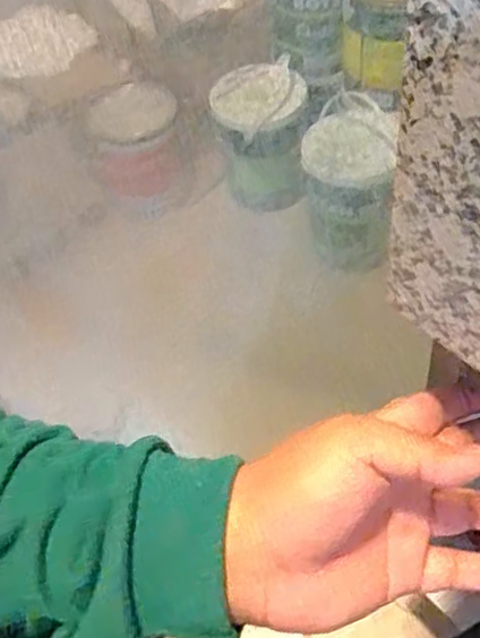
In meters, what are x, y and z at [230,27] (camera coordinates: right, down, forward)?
(-0.019, -0.543, 1.170)

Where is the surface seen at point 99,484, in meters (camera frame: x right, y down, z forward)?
(-0.064, 0.074, 0.325)

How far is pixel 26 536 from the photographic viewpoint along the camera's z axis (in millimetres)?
322

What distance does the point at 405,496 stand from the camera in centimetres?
33.4

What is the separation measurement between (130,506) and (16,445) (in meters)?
0.072

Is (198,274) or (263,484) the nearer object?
(263,484)

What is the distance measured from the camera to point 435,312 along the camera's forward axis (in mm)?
287

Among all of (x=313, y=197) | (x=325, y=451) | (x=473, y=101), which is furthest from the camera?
(x=313, y=197)

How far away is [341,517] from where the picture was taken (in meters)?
0.291

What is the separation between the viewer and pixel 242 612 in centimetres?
30.8

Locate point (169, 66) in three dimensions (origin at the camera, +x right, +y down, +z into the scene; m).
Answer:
(-0.140, -0.496, 1.248)

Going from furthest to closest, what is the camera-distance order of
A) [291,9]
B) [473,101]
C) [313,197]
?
1. [313,197]
2. [291,9]
3. [473,101]

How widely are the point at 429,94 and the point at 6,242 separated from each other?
42.55 inches

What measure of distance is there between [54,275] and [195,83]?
47.0 cm

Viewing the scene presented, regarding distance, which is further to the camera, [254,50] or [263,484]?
[254,50]

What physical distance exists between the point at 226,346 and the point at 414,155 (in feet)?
3.339

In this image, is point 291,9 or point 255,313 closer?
point 291,9

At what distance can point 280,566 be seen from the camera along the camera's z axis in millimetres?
298

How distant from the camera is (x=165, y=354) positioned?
1240 millimetres

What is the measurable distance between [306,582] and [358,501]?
4.1cm

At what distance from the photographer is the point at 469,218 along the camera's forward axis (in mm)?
228

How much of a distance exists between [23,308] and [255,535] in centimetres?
98.1

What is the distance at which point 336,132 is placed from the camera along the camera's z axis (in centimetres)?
106.7
